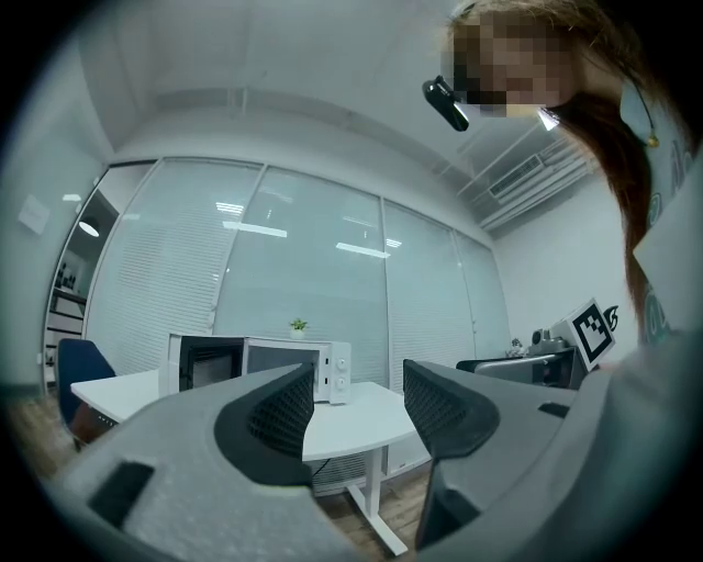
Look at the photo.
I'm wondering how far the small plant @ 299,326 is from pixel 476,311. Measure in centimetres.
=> ~183.1 centimeters
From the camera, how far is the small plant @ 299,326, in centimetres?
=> ~65.6 centimeters
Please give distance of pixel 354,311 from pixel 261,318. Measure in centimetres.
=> ~55.2 centimeters
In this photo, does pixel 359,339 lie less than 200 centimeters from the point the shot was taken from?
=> Yes
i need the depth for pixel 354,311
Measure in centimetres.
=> ~105.2 centimeters
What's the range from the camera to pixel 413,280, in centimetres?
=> ~133.6 centimeters
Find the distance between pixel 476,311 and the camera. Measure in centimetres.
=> ~159.3 centimeters
